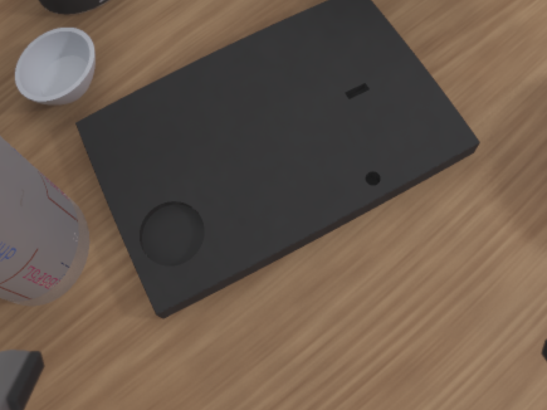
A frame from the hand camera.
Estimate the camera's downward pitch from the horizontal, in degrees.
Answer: Roughly 70 degrees
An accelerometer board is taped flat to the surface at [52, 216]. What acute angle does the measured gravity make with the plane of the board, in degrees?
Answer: Roughly 0 degrees
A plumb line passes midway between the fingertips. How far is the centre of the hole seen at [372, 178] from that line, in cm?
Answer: Roughly 10 cm
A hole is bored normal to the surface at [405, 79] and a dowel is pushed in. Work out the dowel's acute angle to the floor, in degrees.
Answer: Roughly 90 degrees
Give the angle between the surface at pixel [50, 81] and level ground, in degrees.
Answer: Roughly 0 degrees
